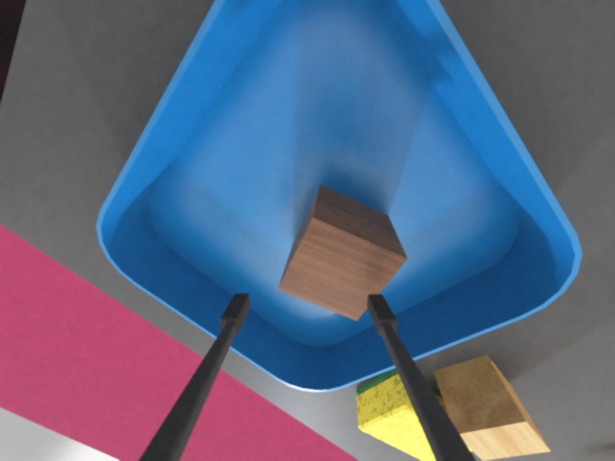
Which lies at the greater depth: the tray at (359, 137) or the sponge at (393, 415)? The sponge.
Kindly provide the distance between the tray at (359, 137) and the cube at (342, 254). 6.5 cm.
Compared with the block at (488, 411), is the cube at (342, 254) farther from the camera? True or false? False.
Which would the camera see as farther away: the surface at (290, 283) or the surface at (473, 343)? The surface at (473, 343).
